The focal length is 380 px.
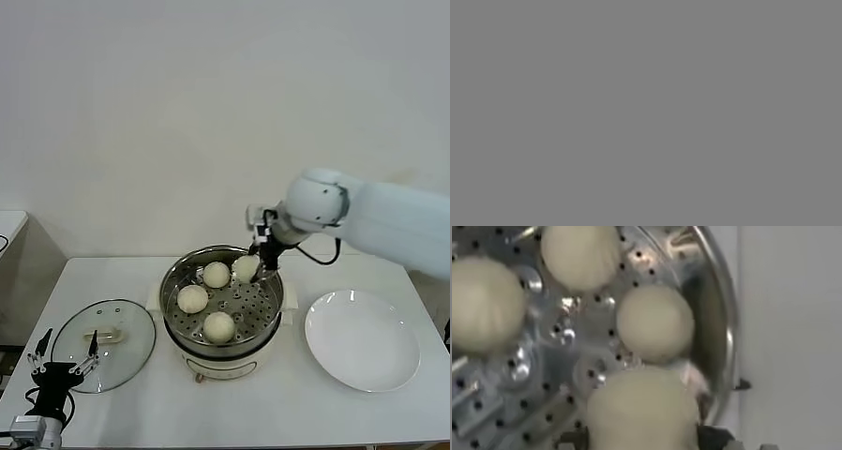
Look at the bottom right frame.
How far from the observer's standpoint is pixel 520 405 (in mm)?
316

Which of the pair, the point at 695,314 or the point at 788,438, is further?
the point at 788,438

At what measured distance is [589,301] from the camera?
361 millimetres

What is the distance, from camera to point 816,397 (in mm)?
632

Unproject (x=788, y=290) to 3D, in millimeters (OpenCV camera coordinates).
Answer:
(233, -79, 646)

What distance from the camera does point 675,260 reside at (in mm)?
379

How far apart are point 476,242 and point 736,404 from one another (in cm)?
41.5

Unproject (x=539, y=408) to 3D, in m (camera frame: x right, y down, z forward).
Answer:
(-0.093, 0.060, 0.323)

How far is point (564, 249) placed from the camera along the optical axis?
12.68 inches

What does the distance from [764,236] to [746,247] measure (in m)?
0.03

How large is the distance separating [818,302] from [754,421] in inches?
9.77

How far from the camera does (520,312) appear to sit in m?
0.30

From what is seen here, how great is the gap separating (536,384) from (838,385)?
535mm

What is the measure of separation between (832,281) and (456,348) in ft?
2.08

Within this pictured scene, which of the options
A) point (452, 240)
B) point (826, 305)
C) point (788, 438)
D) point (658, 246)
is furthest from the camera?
point (826, 305)

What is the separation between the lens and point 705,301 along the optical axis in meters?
0.36

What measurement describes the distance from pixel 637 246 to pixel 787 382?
36.1cm

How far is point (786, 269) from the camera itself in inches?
25.65

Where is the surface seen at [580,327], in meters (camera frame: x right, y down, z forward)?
(-0.062, -0.009, 0.352)

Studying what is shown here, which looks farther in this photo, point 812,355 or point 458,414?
point 812,355

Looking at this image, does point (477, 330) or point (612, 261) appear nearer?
point (477, 330)

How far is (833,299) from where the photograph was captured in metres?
0.69

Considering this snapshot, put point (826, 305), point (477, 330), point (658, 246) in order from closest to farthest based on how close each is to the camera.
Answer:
point (477, 330) < point (658, 246) < point (826, 305)
